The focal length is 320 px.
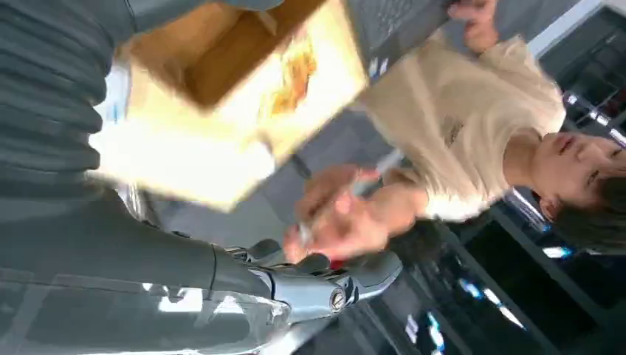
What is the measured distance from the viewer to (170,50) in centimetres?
31.6

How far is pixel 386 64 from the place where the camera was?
717mm

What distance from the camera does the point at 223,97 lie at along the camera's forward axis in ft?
0.987
